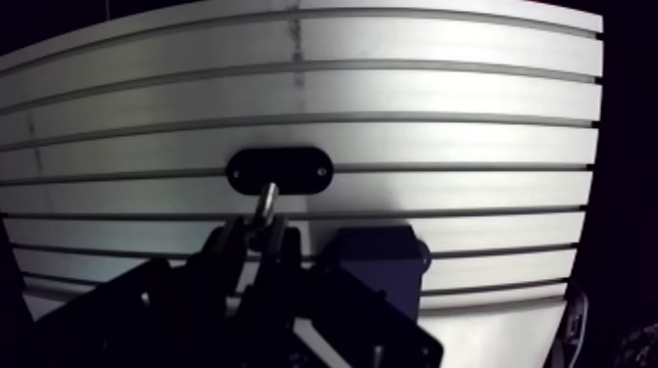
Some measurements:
Input: What's the length of the vector from the cube at pixel (377, 260) to the point at (159, 225)?
Output: about 0.246 meters
Input: The cube at pixel (377, 260) — depth?
Output: about 0.320 meters
Input: What's the depth to the point at (503, 190)?
Output: about 0.365 meters
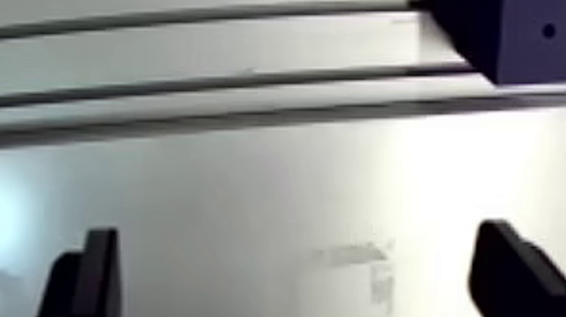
Input: What's the length of the vector from the point at (161, 295) to the dark block at pixel (519, 16)?
Output: about 0.340 meters
Input: The point at (90, 115) — depth?
Output: about 0.503 meters
Input: What's the depth to the dark block at pixel (519, 16)?
Output: about 0.448 meters
